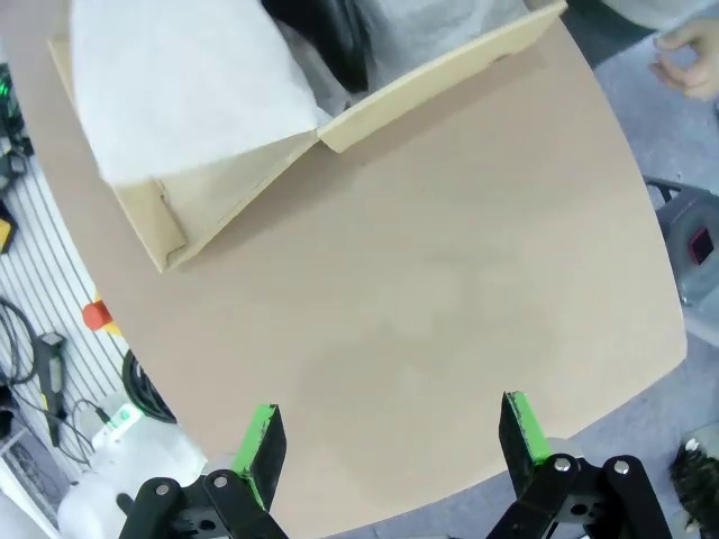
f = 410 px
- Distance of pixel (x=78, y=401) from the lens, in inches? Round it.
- I'd estimate 23 in.
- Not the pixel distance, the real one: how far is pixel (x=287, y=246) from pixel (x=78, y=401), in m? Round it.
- Roughly 0.53 m in a straight line.
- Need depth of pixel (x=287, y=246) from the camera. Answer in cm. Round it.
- About 38 cm.
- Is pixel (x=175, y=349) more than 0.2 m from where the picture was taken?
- yep
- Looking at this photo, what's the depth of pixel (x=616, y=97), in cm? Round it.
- It's roughly 105 cm from the lens.
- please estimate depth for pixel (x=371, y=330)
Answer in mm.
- 385 mm or so.
